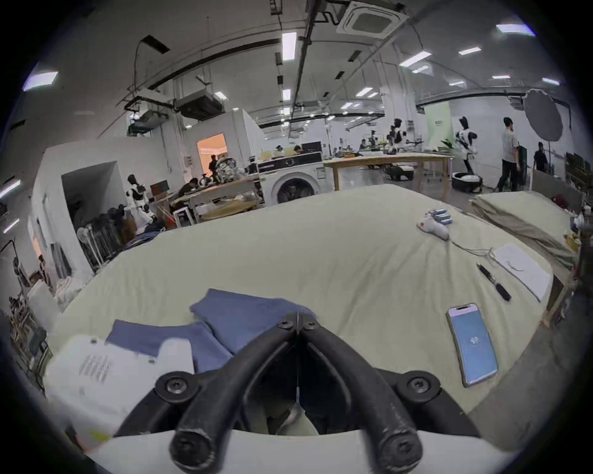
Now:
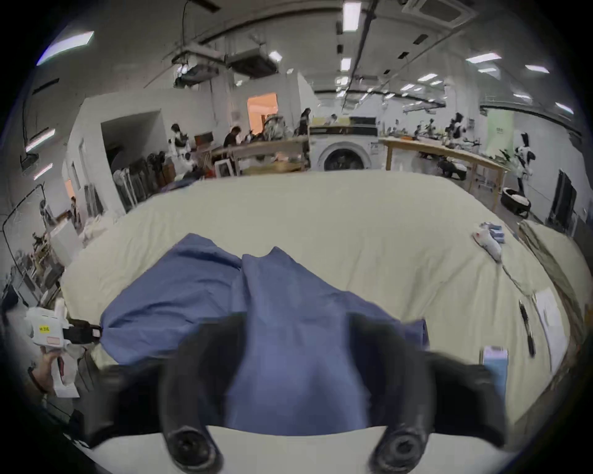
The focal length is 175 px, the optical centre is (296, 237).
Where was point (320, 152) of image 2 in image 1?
[271, 186]
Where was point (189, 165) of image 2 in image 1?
[149, 217]
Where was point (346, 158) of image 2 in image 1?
[296, 187]
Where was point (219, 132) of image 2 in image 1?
[173, 179]
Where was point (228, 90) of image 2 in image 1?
[178, 136]
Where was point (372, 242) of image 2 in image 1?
[324, 257]
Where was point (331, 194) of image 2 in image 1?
[284, 224]
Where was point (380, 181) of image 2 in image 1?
[327, 203]
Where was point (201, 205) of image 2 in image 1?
[169, 255]
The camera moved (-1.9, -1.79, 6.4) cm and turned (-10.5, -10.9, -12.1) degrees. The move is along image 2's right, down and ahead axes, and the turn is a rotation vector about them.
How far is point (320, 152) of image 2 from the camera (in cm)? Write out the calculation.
Match in image 1: (271, 186)
Lens distortion: too large to triangulate
Depth ~ 136.3 cm
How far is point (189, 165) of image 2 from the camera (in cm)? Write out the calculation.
Match in image 1: (149, 217)
Lens distortion: too large to triangulate
Depth ~ 322.6 cm
